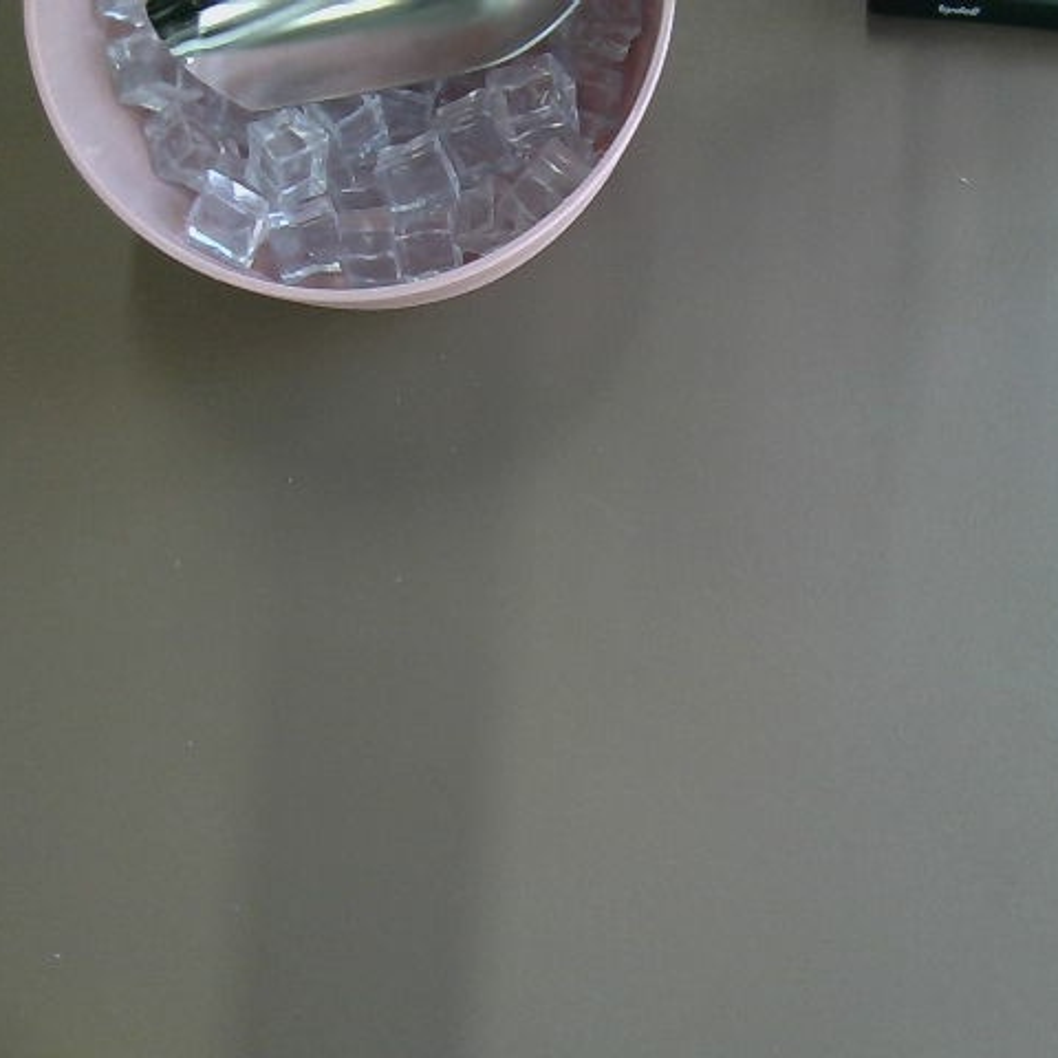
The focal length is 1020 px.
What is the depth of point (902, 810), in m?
0.387
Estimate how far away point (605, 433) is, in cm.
39.5
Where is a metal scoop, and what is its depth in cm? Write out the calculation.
Location: (358, 40)
Edge pixels: (170, 55), (521, 55)
Span in pixels = 521 − 170 = 351 px
Physical span ≈ 11.3 cm
Depth = focal length × physical span ÷ span in pixels = 1020 × 11.3 ÷ 351 = 32.8 cm
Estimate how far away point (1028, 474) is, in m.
0.393
